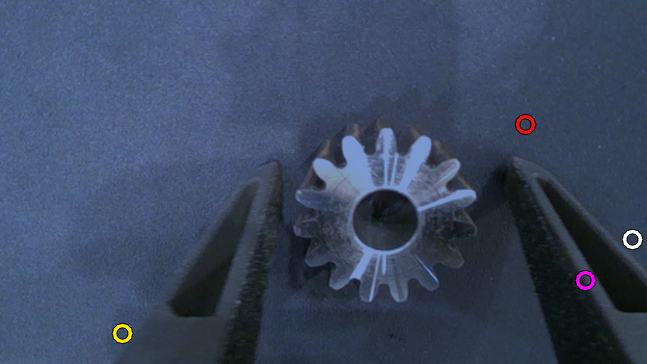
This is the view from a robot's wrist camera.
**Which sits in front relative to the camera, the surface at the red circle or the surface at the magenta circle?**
surface at the magenta circle

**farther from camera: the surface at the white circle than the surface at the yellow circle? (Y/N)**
N

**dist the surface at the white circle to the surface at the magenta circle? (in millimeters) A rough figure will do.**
61

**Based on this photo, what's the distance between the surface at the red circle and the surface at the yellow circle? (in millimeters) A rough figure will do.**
136

